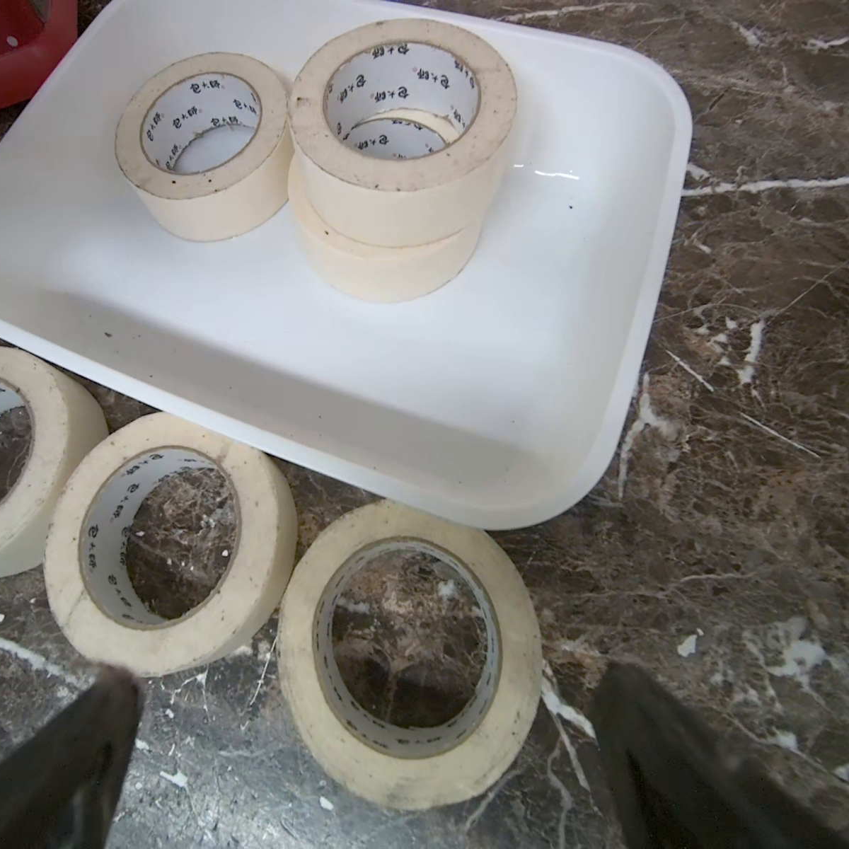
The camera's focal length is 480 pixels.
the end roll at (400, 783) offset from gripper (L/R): Right: 0.010 m
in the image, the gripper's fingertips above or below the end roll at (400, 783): Above
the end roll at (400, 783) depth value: 0.186 m
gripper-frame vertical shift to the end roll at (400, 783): Down: 0.114 m
